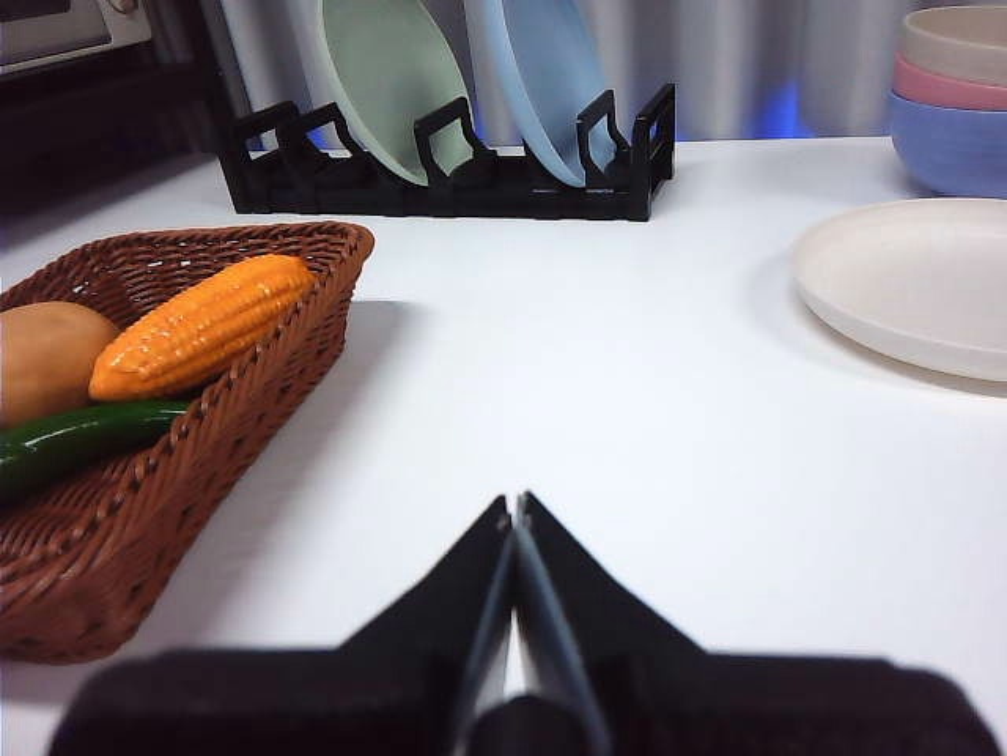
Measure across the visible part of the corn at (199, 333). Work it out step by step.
True size ≈ 12.3 cm
Endpoints: (94, 398), (307, 267)
Size in the image = √((307 − 94)² + (398 − 267)²) = 250 px
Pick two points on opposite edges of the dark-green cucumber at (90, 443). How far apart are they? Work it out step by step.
True size ≈ 2.4 cm
Endpoints: (78, 409), (98, 462)
Size in the image = √((98 − 78)² + (462 − 409)²) = 57 px
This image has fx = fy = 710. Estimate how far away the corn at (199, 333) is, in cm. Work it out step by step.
Depth = focal length × true size / size in the image = 710 × 12.3 / 250 = 34.9 cm
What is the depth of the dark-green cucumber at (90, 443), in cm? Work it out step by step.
Depth = focal length × true size / size in the image = 710 × 2.4 / 57 = 29.9 cm
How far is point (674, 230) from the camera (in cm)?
52.2
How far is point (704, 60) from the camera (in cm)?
68.0
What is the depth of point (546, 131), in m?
0.525
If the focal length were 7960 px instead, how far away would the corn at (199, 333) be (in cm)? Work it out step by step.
Depth = focal length × true size / size in the image = 7960 × 12.3 / 250 = 391.6 cm
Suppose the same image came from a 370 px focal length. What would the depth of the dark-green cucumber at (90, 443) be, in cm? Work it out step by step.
Depth = focal length × true size / size in the image = 370 × 2.4 / 57 = 15.6 cm
